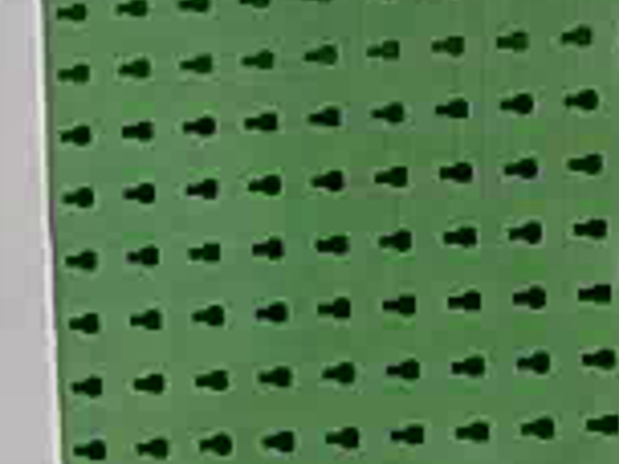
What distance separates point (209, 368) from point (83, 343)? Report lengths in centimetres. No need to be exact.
10 centimetres
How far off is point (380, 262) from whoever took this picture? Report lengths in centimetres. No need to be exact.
68 centimetres
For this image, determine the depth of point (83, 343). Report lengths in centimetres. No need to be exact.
71 centimetres
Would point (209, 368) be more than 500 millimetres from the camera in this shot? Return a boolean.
true
